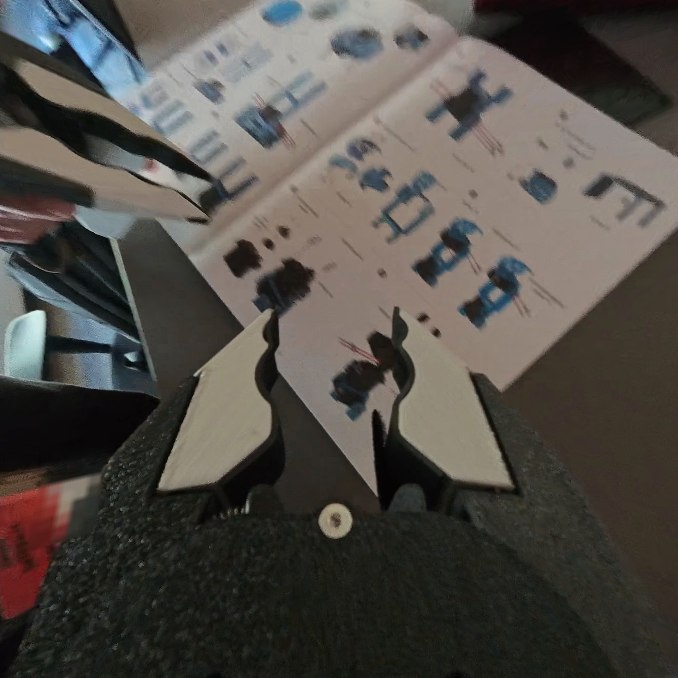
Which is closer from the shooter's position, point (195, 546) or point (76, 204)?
point (195, 546)

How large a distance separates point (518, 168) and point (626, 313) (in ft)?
0.381

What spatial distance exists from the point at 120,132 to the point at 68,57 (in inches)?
23.55

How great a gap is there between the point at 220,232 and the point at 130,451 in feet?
0.615

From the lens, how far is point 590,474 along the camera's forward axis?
0.479 feet

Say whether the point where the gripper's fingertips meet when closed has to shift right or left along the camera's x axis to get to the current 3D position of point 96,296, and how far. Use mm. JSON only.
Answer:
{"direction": "left", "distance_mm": 505}

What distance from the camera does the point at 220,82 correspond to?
25.9cm

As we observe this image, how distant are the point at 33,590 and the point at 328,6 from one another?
1.718ft

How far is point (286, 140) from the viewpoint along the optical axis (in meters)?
0.228

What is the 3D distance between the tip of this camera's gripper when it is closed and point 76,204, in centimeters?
15.9

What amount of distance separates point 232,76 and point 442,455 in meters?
0.349

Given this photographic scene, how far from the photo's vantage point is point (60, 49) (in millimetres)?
495

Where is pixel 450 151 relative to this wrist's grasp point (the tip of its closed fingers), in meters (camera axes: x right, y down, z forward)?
(0.082, -0.122, 0.055)

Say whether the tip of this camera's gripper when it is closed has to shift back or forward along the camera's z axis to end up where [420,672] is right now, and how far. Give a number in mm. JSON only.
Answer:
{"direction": "back", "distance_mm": 116}

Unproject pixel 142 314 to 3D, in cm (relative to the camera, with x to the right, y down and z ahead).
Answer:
(-14.5, -1.8, 21.0)

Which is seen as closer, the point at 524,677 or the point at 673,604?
the point at 524,677

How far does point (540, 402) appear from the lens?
0.158 meters

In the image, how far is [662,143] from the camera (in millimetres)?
189

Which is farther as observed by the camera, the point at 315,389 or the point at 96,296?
the point at 96,296

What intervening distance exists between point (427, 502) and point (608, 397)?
0.152m

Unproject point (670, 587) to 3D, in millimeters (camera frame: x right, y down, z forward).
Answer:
(151, 113, 130)

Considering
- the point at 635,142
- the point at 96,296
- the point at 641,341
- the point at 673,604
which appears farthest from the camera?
the point at 96,296

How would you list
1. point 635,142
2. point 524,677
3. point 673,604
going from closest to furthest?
point 524,677 → point 673,604 → point 635,142

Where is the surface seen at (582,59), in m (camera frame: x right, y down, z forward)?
(0.184, -0.211, 0.215)

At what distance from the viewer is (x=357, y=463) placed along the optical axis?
0.163 m

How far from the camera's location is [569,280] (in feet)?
0.570

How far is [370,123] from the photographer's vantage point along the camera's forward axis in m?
0.223
